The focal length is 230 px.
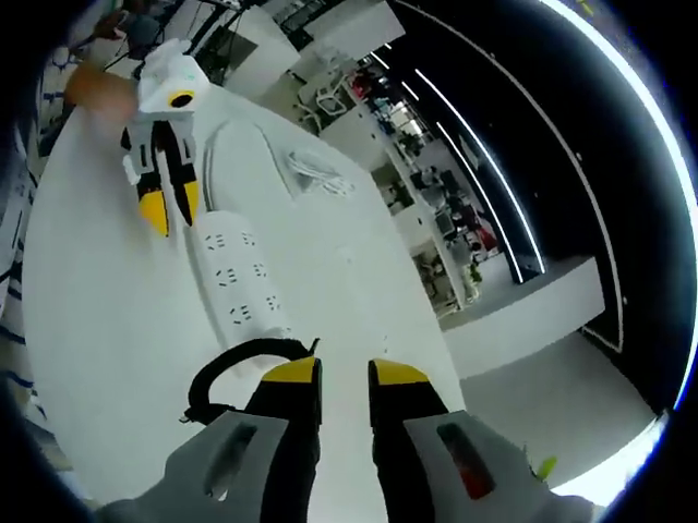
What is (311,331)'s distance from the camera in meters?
0.350

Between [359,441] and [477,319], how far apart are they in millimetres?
2716

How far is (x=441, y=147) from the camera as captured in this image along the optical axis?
15.048 feet

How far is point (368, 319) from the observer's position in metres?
0.501

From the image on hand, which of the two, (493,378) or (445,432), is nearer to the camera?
(445,432)

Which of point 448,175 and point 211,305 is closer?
point 211,305

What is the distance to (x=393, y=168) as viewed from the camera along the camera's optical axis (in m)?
2.885

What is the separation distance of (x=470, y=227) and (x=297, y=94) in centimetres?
430.2

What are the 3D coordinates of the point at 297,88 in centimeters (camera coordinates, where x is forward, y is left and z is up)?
(321.9, 89.1, 309.4)

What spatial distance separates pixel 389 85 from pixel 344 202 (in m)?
5.241

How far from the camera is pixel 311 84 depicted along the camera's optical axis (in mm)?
2754

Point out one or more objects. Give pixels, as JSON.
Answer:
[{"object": "coil", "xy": [231, 361]}]

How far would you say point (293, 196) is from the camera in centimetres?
46.8

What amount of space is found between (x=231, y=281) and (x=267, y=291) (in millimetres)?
57

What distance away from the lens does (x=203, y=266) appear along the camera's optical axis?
0.246 meters

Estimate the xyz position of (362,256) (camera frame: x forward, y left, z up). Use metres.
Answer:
(0.618, -0.042, 0.013)

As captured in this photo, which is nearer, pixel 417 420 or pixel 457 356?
pixel 417 420

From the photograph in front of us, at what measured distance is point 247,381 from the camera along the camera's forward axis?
0.227 m
